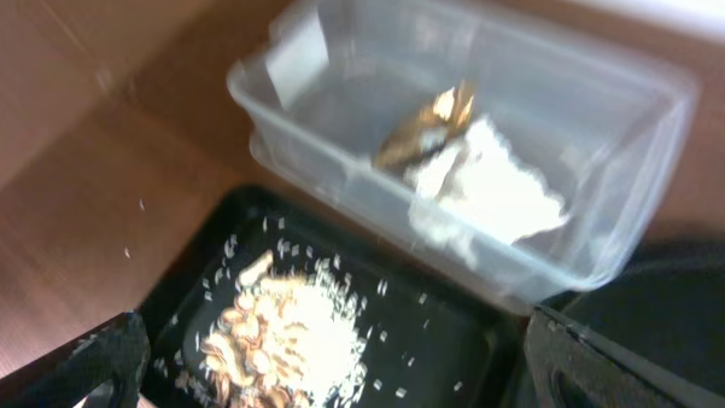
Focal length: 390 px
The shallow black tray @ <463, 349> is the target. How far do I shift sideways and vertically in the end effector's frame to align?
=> Right 9.8 cm, down 17.6 cm
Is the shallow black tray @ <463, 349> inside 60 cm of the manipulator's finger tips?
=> Yep
